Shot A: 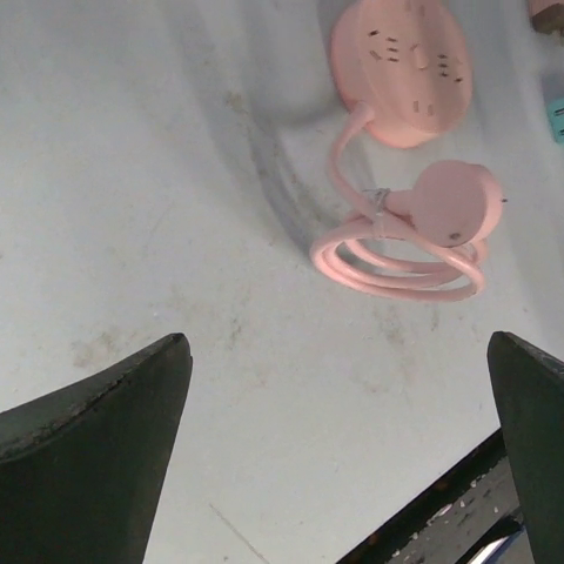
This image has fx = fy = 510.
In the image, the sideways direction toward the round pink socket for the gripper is right.
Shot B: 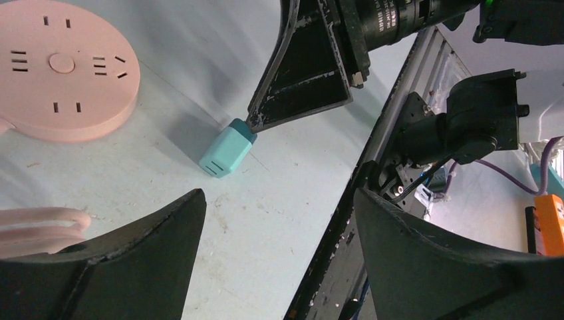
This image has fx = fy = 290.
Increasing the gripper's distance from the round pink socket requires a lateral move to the right.
